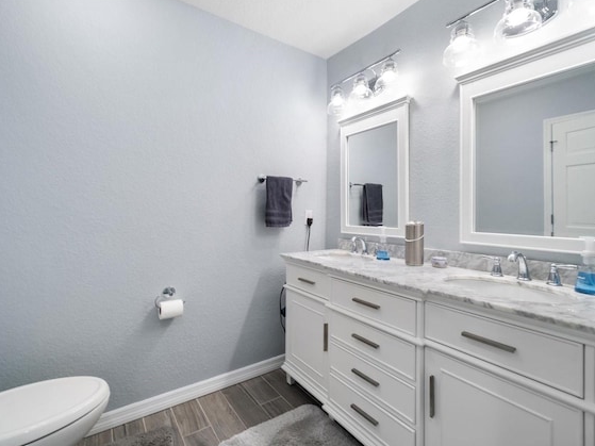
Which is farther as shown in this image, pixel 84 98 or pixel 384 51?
pixel 384 51

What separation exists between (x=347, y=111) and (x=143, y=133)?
1.44 m

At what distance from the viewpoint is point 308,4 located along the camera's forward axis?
178 centimetres

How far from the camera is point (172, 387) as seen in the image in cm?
178

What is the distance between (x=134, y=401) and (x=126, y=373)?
0.60 feet

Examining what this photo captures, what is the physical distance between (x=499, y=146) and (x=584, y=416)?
1.13m

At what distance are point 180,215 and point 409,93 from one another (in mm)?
1604

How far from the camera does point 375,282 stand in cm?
130

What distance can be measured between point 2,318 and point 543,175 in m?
2.55

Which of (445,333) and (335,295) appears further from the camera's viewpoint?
(335,295)

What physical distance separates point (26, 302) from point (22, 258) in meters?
0.22

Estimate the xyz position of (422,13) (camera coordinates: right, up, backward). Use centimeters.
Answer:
(74, 124, -172)

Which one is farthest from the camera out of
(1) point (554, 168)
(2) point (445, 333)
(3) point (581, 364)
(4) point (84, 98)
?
(4) point (84, 98)

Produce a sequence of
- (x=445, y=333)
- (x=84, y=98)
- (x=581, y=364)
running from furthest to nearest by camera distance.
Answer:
(x=84, y=98) → (x=445, y=333) → (x=581, y=364)

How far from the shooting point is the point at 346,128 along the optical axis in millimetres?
2251

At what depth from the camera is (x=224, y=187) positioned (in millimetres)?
1937

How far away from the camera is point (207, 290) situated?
189cm

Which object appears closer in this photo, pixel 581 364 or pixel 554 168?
pixel 581 364

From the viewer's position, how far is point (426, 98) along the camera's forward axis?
171 cm

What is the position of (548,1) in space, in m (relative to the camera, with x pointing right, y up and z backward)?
(1.07, 0.94, -1.24)

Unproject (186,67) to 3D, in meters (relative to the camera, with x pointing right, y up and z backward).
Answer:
(-0.68, 0.96, -1.78)

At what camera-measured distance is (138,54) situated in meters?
1.64

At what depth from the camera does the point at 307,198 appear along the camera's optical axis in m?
2.34
